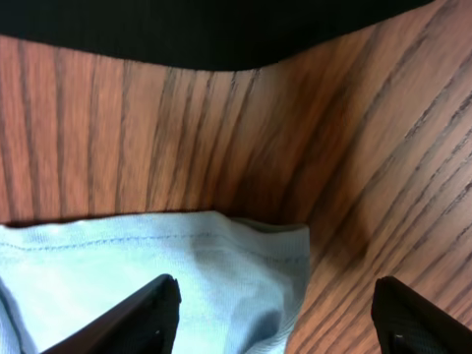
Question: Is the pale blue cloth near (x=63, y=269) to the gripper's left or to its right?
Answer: Left

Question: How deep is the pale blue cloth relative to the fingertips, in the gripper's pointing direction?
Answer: 24 mm

